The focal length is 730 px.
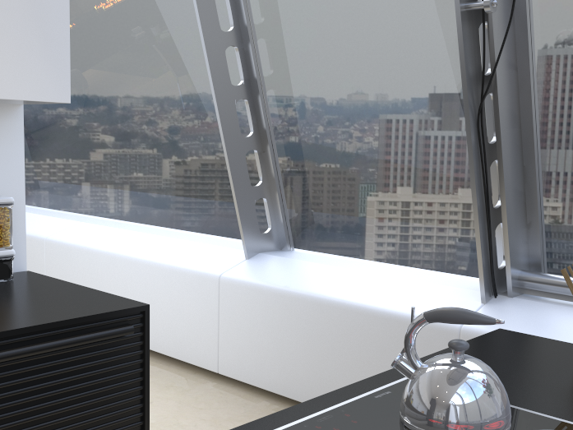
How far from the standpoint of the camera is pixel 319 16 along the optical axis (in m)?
3.72

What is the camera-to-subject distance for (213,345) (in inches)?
166

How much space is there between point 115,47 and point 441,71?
2.50 metres

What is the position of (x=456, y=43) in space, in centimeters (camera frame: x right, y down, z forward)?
(76, -76, 326)

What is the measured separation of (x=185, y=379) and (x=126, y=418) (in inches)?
74.1

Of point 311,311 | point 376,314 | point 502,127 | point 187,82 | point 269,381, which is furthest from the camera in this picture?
point 187,82

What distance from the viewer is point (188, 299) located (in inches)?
171

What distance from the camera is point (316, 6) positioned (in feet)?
12.2

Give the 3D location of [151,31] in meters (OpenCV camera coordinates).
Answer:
(-0.85, -1.16, 4.65)

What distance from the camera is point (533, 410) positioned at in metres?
1.53

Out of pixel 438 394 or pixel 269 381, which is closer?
pixel 438 394

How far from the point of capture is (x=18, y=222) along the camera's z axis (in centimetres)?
292

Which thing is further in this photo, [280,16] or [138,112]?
[138,112]

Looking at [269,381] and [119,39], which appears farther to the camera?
[119,39]

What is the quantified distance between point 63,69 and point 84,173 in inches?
129

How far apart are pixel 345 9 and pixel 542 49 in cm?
102

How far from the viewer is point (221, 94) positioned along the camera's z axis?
4.02m

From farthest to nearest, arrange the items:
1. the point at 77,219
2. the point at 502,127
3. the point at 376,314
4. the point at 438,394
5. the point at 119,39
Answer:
the point at 77,219 → the point at 119,39 → the point at 376,314 → the point at 502,127 → the point at 438,394

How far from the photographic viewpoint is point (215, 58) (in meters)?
3.97

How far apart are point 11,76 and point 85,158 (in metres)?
3.27

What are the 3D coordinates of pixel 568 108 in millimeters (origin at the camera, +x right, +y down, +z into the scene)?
(1168, -442, 3016)

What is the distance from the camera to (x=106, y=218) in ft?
19.1

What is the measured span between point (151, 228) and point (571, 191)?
3.18 meters
